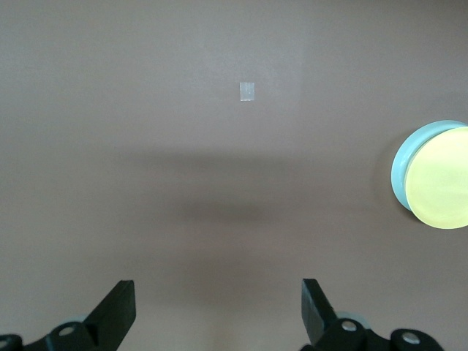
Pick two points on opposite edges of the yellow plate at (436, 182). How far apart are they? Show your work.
Real size ≈ 16.6 cm
Edge pixels: (436, 136), (436, 227)
Size in the image = 227 - 136 = 91 px
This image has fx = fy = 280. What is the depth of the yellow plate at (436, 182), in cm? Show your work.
Distance from the camera = focal length · real size / size in the image = 280 · 16.6 / 91 = 51.1 cm
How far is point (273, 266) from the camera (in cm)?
56.1
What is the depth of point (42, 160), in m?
0.503
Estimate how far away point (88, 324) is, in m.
0.114
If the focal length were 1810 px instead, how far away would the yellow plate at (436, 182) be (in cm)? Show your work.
Distance from the camera = focal length · real size / size in the image = 1810 · 16.6 / 91 = 330.2 cm
